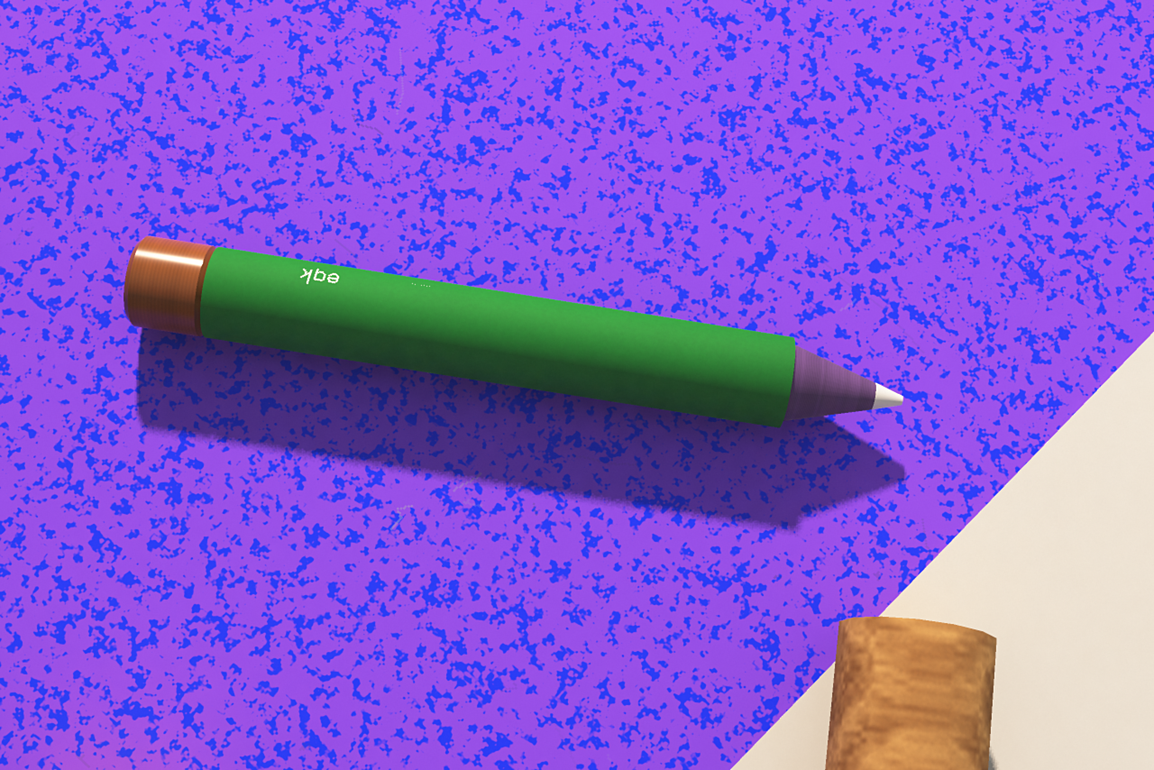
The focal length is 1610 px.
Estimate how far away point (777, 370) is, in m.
0.266
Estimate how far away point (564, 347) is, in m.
0.266
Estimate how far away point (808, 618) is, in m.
0.270
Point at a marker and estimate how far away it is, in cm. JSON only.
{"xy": [487, 334], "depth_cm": 26.6}
